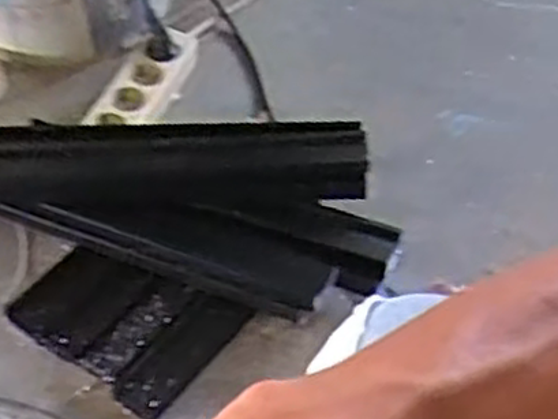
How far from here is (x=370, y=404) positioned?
0.317 meters

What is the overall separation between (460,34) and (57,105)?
19.09 inches

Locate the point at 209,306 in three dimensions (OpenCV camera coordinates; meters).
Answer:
(-0.064, 0.090, 0.877)

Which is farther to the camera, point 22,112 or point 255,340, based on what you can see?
point 22,112

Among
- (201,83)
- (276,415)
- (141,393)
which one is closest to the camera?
(276,415)

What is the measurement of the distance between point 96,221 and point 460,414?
0.619m

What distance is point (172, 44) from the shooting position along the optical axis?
3.545ft

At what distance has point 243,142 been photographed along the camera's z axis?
3.010ft

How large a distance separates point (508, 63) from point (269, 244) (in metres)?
0.401

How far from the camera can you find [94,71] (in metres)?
1.134

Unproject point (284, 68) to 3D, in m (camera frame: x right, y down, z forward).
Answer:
(0.007, -0.166, 1.106)

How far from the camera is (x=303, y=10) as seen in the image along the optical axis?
1.166 m

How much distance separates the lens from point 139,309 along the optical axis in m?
0.867

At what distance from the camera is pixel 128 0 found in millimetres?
1117

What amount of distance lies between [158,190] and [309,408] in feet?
1.986

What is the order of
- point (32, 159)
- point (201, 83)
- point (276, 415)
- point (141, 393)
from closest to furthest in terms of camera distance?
point (276, 415) < point (141, 393) < point (32, 159) < point (201, 83)

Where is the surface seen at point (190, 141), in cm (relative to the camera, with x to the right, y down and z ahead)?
(-8.7, -6.7, 92.5)

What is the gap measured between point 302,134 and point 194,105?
8.12 inches

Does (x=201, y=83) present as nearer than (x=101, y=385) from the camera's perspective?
No

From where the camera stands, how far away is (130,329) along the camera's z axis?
0.853 metres

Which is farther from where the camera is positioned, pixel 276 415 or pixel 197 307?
pixel 197 307

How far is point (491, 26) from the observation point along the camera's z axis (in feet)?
3.668

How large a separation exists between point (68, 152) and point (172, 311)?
193 millimetres
